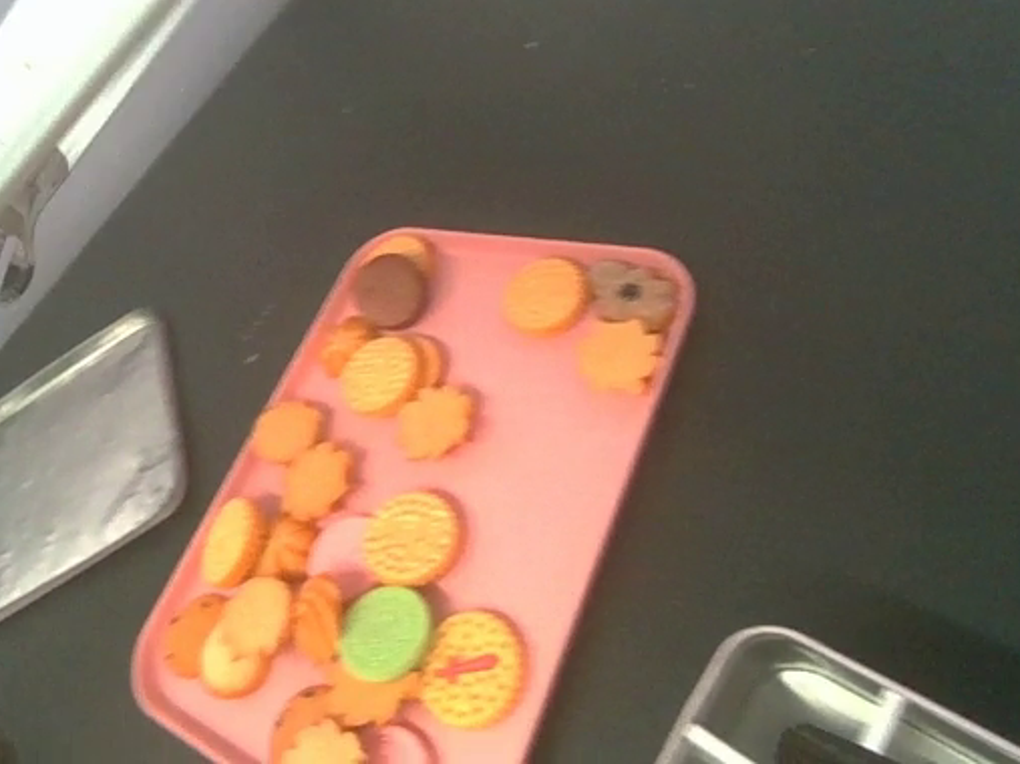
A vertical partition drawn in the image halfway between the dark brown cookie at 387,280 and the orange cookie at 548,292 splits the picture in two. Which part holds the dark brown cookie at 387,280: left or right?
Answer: left
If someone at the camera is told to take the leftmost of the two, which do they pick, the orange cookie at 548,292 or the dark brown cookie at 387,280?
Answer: the dark brown cookie
